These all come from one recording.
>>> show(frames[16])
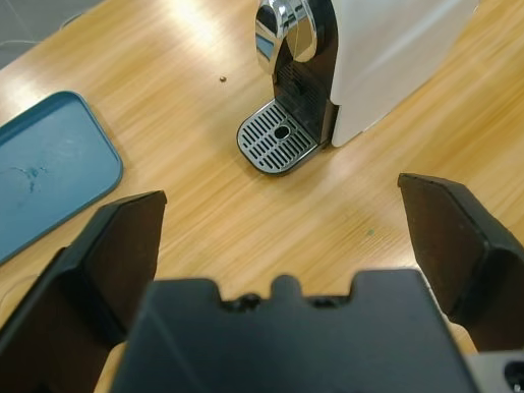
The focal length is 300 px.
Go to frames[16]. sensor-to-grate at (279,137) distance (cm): 36.6
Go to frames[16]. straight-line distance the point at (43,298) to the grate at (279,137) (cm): 31.8
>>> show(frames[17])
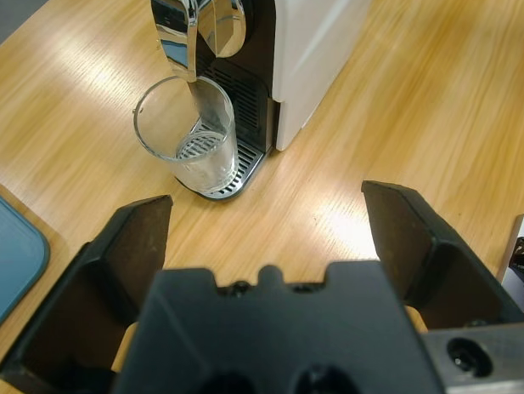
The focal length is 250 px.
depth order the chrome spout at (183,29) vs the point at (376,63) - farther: point at (376,63)
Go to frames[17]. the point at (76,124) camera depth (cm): 31.1
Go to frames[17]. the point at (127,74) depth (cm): 33.4
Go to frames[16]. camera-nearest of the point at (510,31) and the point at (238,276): point at (238,276)
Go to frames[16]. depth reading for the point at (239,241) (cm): 35.7
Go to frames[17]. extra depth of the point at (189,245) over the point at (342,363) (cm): 22.7
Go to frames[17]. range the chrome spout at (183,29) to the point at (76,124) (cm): 25.2
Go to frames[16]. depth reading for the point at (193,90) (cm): 42.8
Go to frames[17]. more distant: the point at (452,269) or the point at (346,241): point at (346,241)
